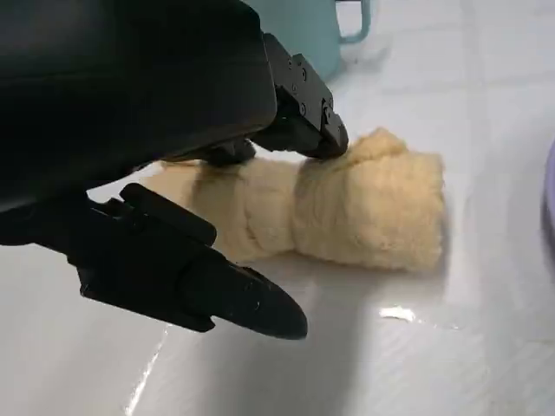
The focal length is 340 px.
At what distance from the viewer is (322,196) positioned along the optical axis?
0.161 meters

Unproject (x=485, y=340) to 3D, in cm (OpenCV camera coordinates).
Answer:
(9.1, 5.9, 15.1)

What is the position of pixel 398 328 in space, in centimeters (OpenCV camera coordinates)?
(5.7, 5.8, 16.7)

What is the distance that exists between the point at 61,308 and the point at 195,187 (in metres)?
0.162

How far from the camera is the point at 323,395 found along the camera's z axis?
15.8 cm

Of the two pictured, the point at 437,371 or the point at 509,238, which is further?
the point at 509,238

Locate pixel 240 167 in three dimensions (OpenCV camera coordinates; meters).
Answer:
(-0.021, -0.021, 0.176)

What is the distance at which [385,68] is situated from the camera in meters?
0.308

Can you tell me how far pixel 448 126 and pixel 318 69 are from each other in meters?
0.119

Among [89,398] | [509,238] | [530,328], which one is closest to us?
[530,328]

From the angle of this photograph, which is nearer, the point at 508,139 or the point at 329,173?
the point at 329,173

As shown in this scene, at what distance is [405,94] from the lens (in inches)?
10.87

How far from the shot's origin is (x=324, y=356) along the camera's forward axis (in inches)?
6.67

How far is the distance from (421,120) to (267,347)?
0.627ft

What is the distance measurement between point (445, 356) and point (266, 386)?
0.281 ft

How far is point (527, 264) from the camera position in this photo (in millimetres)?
165

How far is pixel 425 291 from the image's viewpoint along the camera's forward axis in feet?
0.568

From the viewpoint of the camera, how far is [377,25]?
35.9 centimetres

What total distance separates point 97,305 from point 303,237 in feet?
0.545

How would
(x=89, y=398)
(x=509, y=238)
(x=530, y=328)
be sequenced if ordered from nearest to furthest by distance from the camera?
1. (x=530, y=328)
2. (x=509, y=238)
3. (x=89, y=398)

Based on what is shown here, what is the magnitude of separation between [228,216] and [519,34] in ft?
0.939

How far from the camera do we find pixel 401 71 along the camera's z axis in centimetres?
29.6

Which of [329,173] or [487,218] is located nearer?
[329,173]
